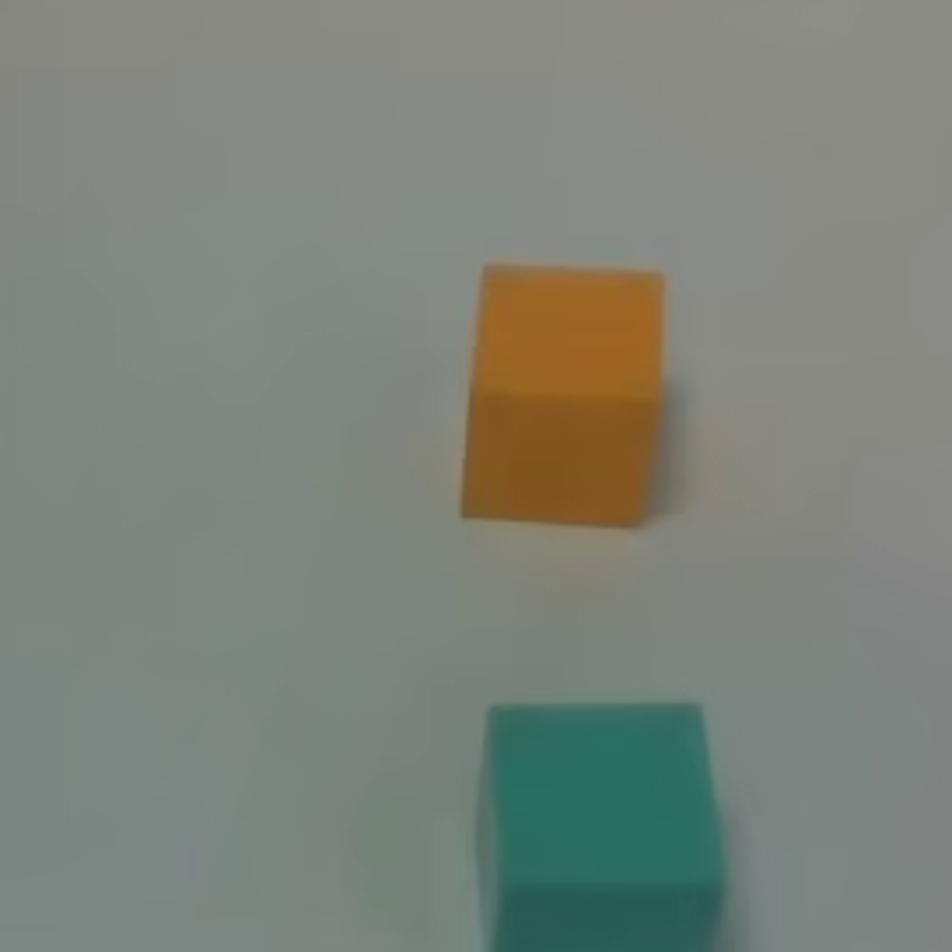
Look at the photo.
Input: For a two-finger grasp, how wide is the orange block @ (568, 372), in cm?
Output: 3.9 cm
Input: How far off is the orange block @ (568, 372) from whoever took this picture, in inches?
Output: 17.9 in
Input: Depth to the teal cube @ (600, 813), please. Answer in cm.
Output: 38.6 cm
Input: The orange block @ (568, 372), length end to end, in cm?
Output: 5.6 cm
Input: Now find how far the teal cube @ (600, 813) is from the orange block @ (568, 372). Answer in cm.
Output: 11.5 cm
